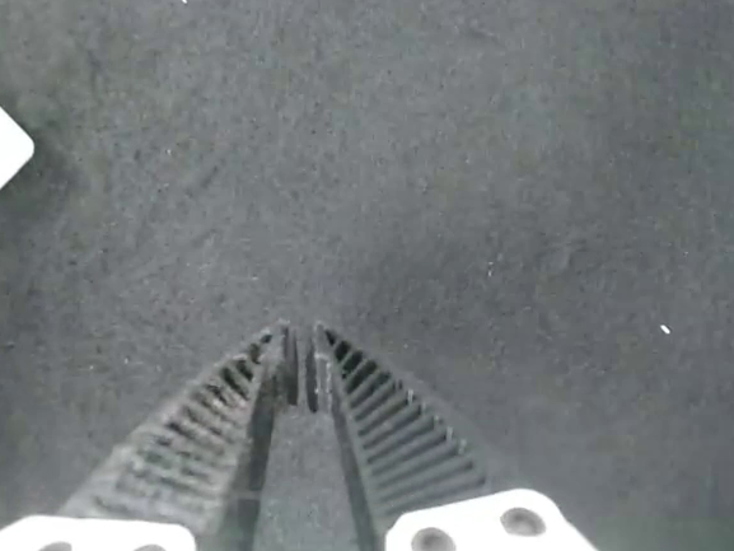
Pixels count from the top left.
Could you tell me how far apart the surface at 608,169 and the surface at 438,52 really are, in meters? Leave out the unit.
0.055

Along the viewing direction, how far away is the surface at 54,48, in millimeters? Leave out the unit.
149

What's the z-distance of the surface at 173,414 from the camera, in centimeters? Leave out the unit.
9.7

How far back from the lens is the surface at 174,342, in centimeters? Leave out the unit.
15.3

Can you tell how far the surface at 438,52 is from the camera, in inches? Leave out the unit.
6.0

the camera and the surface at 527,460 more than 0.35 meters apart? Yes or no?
no

